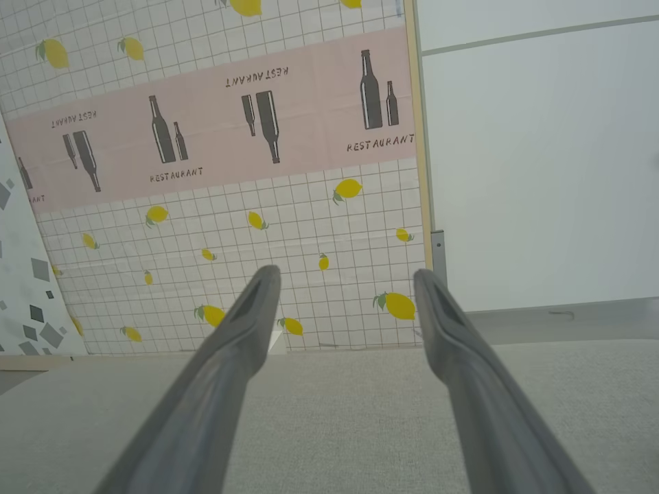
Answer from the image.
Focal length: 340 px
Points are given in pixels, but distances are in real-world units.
Question: What is the distance between the spot at pixel (493,106) and the spot at pixel (396,110), measured point to point? Roughly is fine.
Answer: About 338 mm.

Question: Checking: how far is the spot at pixel (397,343) from my camera right now? Roughly is fine.
Answer: About 998 mm.

Question: Judging from the image, how far is the spot at pixel (37,285) from the spot at pixel (397,343)? Roughly is fine.
Answer: About 1286 mm.

Question: the depth at the spot at pixel (396,110)? Roughly is fine.
Answer: About 841 mm.

